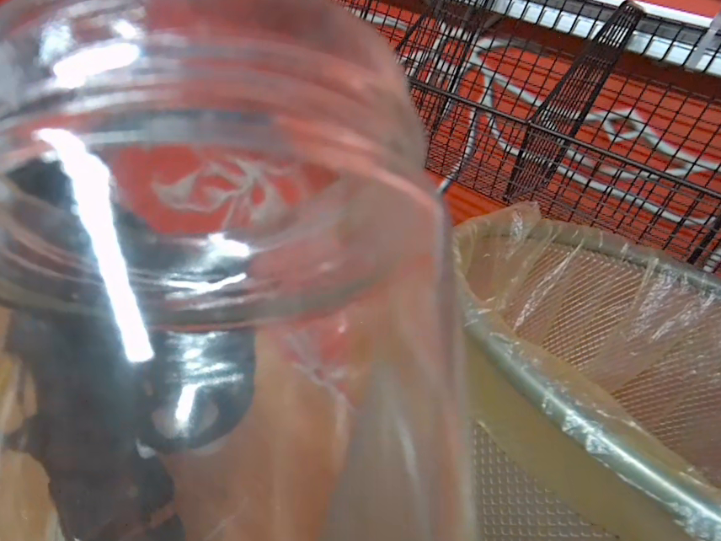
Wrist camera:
**Need to know if the spot at (546,296) is further from the camera than the spot at (648,513).**
yes

**How far away does the spot at (521,93) sit from the point where this was shot in centimeters? Answer in a sentence.**
The camera sees the spot at (521,93) at a depth of 59.7 cm.

**How far does the camera sit from the spot at (529,413) in centimeters? Answer in a sentence.**
The estimated depth of the spot at (529,413) from the camera is 21.0 cm.

**The spot at (562,370) is how far from the spot at (647,13) in centimeters? Answer in a sentence.**
The distance separating the spot at (647,13) and the spot at (562,370) is roughly 38.6 cm.

**Which has the larger distance to the camera, the spot at (579,242) or the spot at (562,370)? Answer in a sentence.**
Comparing the spot at (579,242) with the spot at (562,370), the object at greater depth is the spot at (579,242).

**How far from the camera would you say the spot at (647,13) is in centimeters? Answer in a sentence.**
The distance between the lens and the spot at (647,13) is 52.1 cm.

**Kindly provide the distance between the spot at (521,93) and the spot at (546,296). [centimeters] Answer in a sentence.**
A string stretched from the spot at (521,93) to the spot at (546,296) would measure 25.9 cm.

